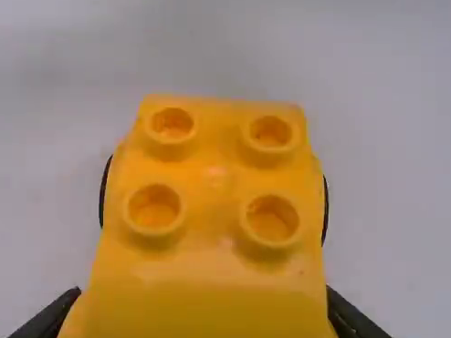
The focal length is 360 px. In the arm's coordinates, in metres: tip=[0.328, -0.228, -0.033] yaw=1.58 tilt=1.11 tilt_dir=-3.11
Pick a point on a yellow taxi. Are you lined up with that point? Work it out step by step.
Yellow taxi: at (215, 265)
Where the gripper would land, going straight down: (196, 306)
Offset right in the image: about 0.006 m
Offset up in the image: about -0.007 m (measured in the arm's xy plane; from this camera angle, the point appears above the landing spot)
Image right, in the arm's axes = (cos(yaw), sin(yaw)) = (cos(1.58), sin(1.58)) = (-0.009, 1.000)
Image up, in the arm's axes = (-sin(yaw), cos(yaw)) = (-1.000, -0.009)
Move = offset right * image right + offset up * image up = 0.006 * (-0.009, 1.000) + (-0.007) * (-1.000, -0.009) = (0.007, 0.006) m
New position = tip + move = (0.328, -0.228) + (0.007, 0.006) = (0.335, -0.222) m
Distance to move = sqrt(0.007^2 + 0.006^2) = 0.009 m
Lined up (within 0.02 m)? 0.009 < 0.02, so yes
